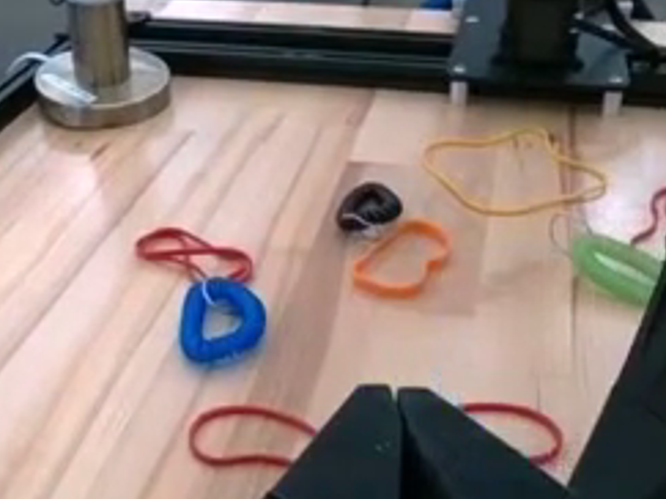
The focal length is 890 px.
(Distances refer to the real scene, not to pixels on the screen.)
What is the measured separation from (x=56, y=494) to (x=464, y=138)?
1.197 feet

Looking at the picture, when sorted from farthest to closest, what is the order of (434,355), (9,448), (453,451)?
(434,355) → (9,448) → (453,451)

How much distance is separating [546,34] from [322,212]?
22.9 centimetres

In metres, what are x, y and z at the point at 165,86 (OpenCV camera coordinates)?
(-0.121, -0.118, 0.644)

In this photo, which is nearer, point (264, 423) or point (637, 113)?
point (264, 423)

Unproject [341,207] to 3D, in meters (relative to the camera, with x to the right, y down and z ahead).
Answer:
(0.004, -0.024, 0.505)

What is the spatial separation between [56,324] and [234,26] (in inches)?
15.01

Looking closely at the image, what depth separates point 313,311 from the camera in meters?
0.44

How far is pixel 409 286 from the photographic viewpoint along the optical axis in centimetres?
45.2

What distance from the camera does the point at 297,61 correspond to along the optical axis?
0.68 metres

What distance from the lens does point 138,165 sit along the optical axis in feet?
1.88

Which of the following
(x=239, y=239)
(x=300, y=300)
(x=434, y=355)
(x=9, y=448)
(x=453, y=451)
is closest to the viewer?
(x=453, y=451)

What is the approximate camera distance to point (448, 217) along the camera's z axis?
514 mm

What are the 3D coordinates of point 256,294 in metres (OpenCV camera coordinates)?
(-0.039, 0.023, 0.453)

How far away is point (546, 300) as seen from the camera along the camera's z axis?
1.463ft

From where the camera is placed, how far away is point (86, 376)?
402 millimetres

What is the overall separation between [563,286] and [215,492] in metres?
0.21

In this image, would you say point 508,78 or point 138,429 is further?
point 508,78

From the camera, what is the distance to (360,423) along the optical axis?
9.2 centimetres

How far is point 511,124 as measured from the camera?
2.012 ft

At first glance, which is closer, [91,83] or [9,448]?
[9,448]

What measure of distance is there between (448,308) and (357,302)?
0.04 metres

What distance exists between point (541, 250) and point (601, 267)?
0.04 m
